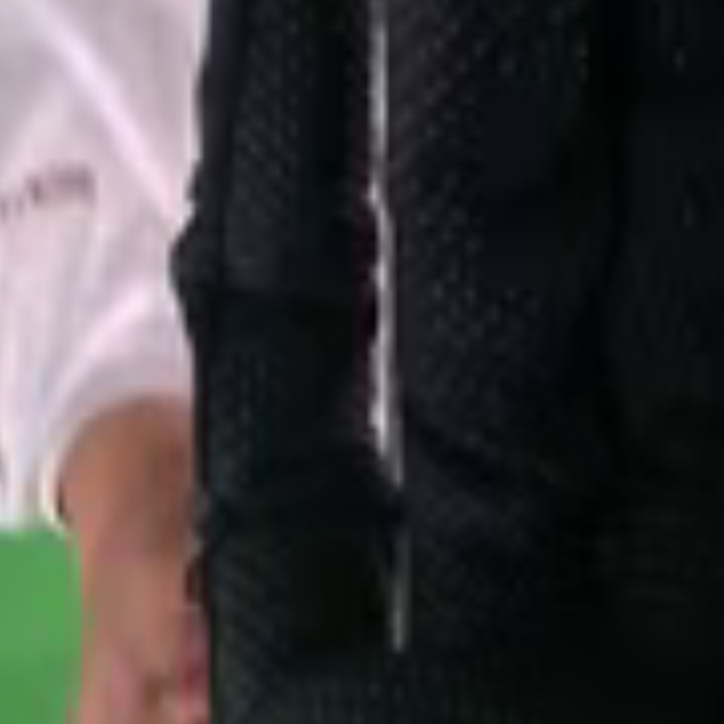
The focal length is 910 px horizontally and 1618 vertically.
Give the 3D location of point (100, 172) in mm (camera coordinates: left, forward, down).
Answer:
(169, 651, -73)

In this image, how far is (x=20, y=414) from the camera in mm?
677

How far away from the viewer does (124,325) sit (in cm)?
68.7

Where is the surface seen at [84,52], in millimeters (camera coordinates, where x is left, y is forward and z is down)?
(174, 627, -114)

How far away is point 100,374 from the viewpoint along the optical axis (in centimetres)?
69.1

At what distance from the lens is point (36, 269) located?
0.653m

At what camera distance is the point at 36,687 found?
1330 mm

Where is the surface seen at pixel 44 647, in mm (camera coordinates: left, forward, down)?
(402, 1324, 205)

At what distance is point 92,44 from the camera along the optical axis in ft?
2.056

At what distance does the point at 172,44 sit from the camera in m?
0.641

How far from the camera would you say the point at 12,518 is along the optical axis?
27.80 inches

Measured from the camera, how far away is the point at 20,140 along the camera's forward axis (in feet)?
2.060
